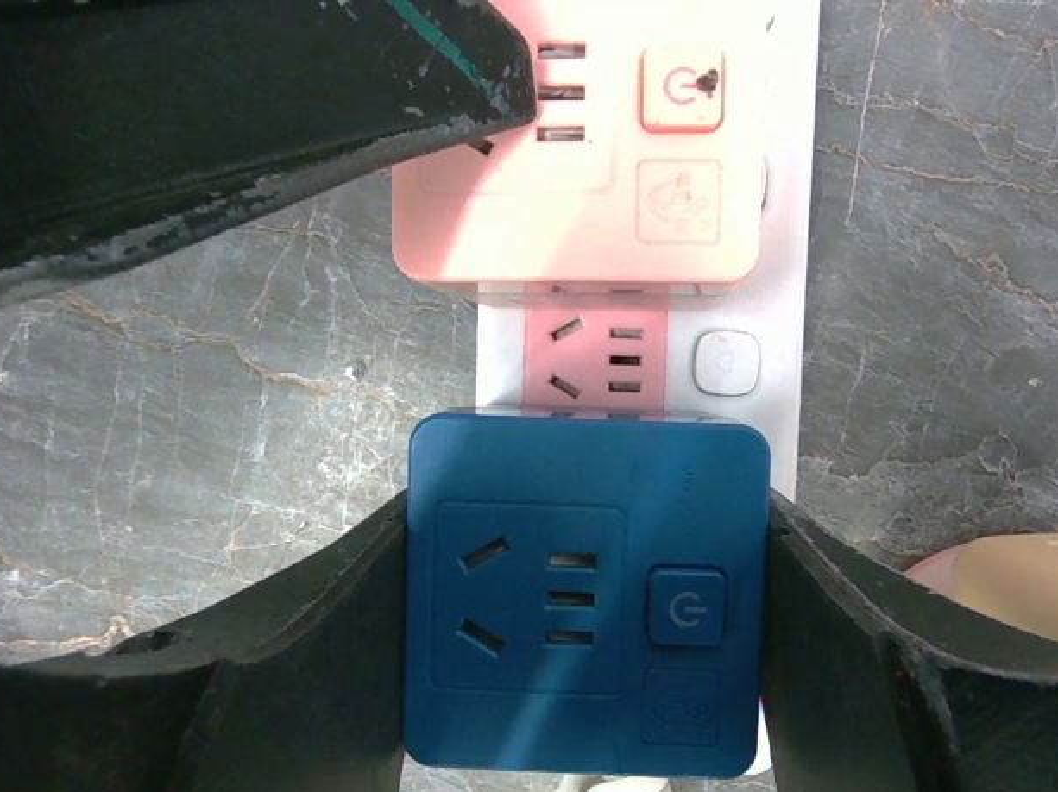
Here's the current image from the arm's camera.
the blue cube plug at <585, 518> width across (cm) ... 5.7
